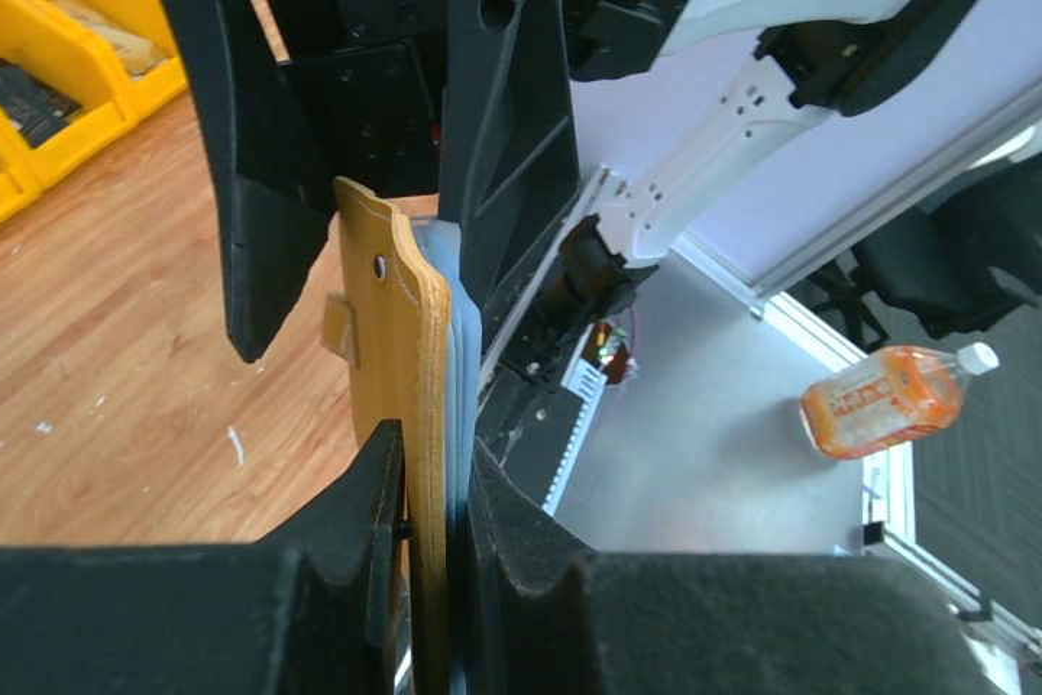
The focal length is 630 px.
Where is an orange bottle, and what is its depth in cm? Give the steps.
Pixel: (890, 398)
Endpoints: (885, 347), (917, 438)
Apparent size = sqrt((917 - 885)^2 + (438 - 347)^2) = 96 px
True size ≈ 10.7 cm
Depth = focal length * true size / apparent size = 630 * 10.7 / 96 = 70.2 cm
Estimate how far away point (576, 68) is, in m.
0.264
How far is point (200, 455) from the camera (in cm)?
48.7
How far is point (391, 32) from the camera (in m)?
0.173
